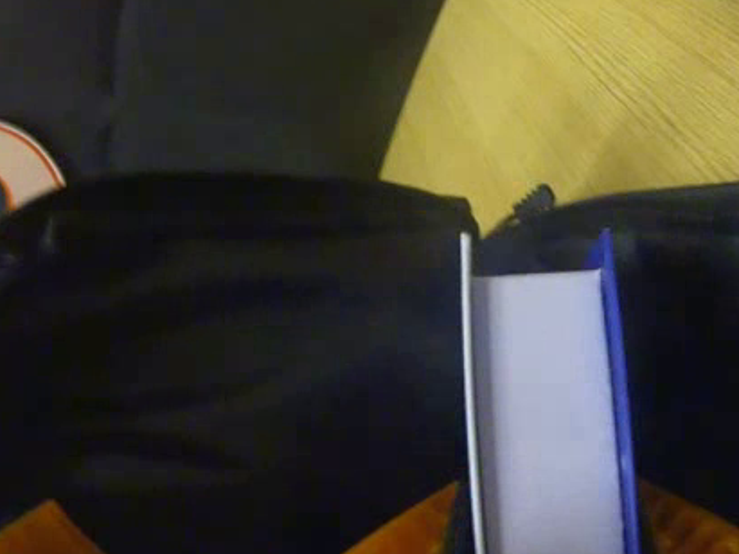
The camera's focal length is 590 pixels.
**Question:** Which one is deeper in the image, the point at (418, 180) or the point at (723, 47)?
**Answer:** the point at (418, 180)

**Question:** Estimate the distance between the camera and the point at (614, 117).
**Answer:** 27.7 cm

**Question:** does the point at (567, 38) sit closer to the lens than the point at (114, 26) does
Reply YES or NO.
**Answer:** YES

